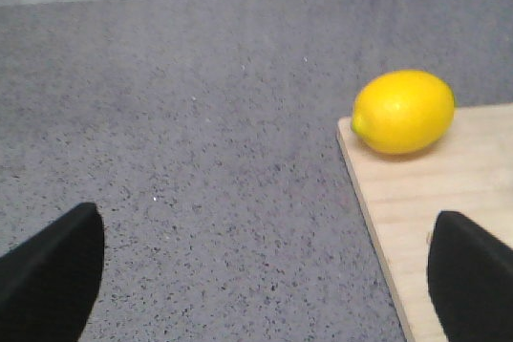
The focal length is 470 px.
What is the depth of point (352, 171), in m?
0.384
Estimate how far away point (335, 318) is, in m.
0.304
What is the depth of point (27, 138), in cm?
44.3
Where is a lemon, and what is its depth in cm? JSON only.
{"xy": [402, 111], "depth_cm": 35.6}
